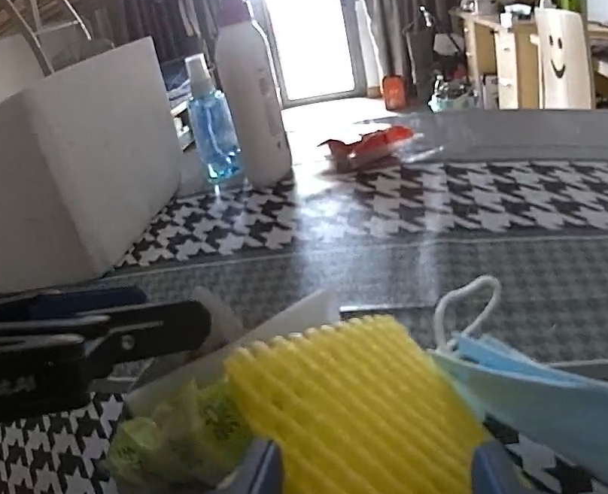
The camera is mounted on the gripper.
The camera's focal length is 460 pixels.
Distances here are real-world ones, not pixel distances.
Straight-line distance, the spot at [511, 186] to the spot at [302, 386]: 253 millimeters.
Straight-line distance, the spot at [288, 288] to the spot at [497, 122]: 321 millimeters.
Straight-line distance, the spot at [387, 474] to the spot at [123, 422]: 94 millimeters.
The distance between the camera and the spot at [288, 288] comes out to 265 millimeters.
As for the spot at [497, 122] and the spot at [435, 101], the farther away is the spot at [435, 101].
